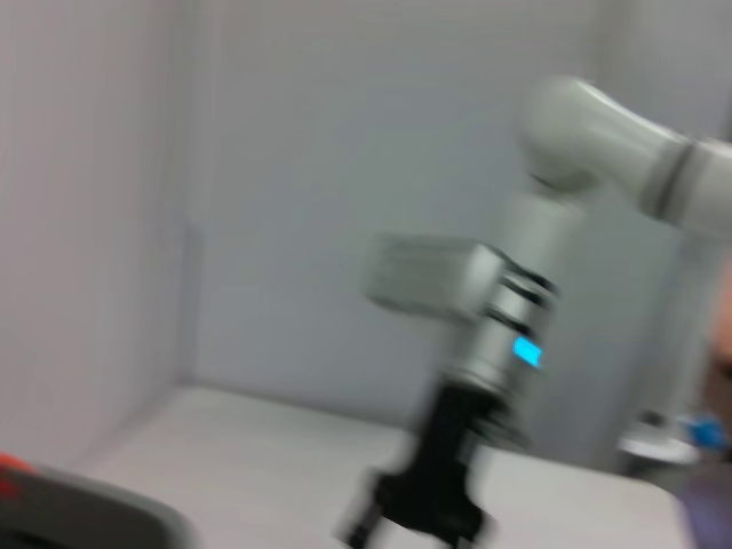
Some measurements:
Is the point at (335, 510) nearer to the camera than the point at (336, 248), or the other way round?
point at (335, 510)
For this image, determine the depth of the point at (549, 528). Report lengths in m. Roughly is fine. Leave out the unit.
0.67
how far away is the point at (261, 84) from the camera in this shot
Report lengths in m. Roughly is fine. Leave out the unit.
0.75
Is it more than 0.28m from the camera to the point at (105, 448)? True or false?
true
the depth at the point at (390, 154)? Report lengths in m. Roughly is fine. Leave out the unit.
0.75
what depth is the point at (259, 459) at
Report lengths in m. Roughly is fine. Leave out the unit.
0.73
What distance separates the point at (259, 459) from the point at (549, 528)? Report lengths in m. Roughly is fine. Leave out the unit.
0.29
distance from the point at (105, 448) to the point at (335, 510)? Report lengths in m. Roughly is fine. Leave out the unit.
0.23
